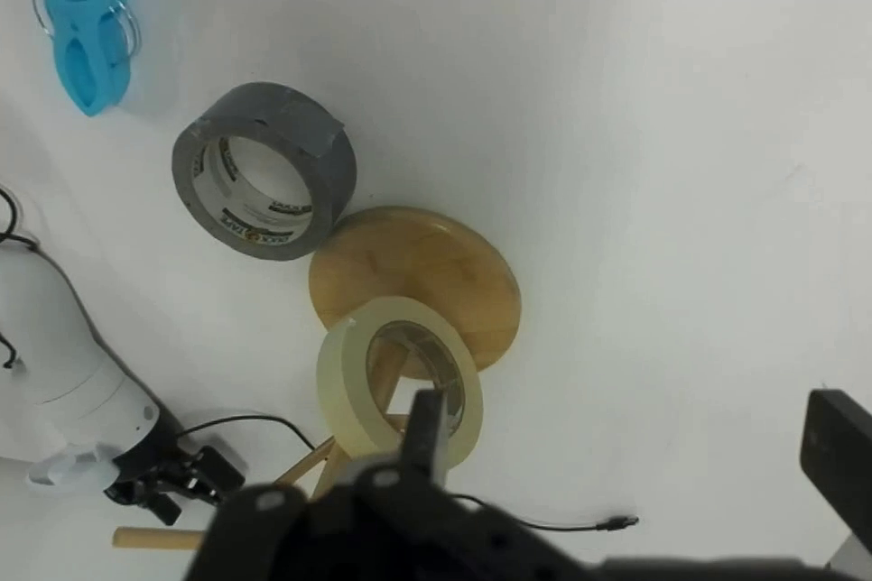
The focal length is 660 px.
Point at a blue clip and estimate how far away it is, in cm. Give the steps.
Position in the image: (96, 50)
Edges: (54, 61), (138, 29)
Span in pixels = sqrt((138 - 54)**2 + (61 - 29)**2) = 90 px
Physical span ~ 5.4 cm
Distance = focal length * physical span / span in pixels = 660 * 5.4 / 90 = 39.6 cm
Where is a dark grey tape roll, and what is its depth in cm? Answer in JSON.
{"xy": [272, 228], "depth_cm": 43.9}
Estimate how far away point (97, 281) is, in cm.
55.7
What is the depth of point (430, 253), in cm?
44.6
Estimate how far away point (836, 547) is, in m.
0.602
